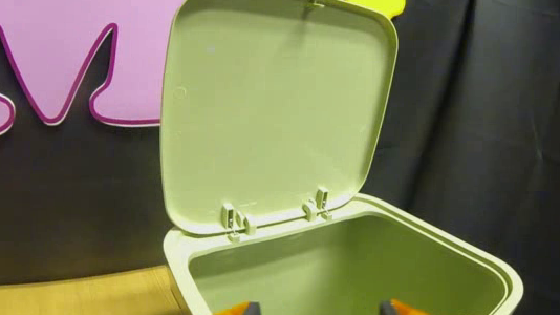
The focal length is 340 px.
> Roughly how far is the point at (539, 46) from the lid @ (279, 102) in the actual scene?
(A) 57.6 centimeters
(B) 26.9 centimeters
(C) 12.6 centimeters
(A)
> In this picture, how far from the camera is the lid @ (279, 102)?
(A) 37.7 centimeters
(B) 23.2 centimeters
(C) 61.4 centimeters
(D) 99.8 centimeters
(B)
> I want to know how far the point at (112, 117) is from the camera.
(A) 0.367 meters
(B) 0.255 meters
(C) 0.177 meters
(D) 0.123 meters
(A)
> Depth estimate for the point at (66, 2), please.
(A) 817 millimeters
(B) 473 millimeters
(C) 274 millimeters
(C)
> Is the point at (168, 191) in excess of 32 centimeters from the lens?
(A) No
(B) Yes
(A)
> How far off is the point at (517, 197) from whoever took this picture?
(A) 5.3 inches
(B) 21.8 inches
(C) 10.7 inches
(B)
